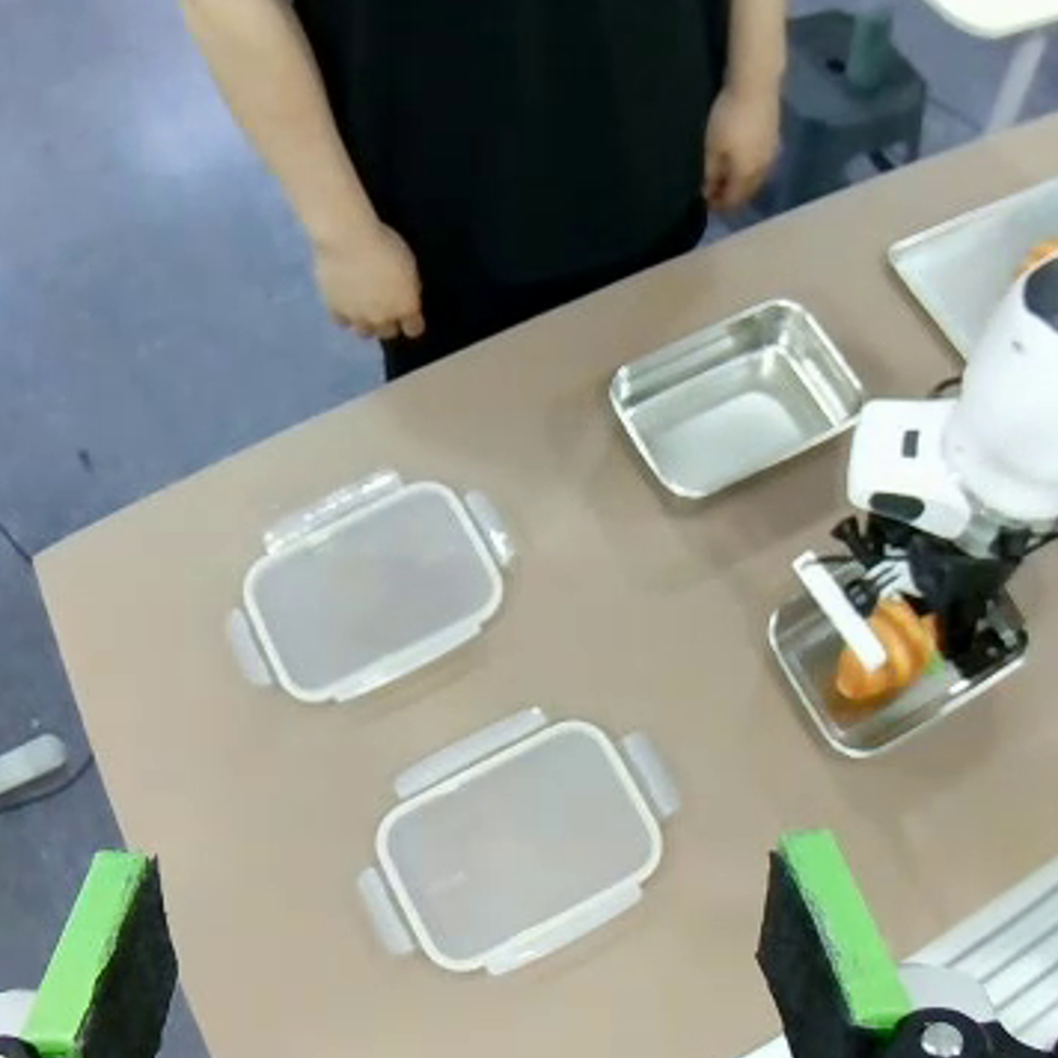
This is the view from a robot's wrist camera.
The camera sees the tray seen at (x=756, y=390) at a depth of 88 centimeters.
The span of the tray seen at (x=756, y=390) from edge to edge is 12 centimeters.
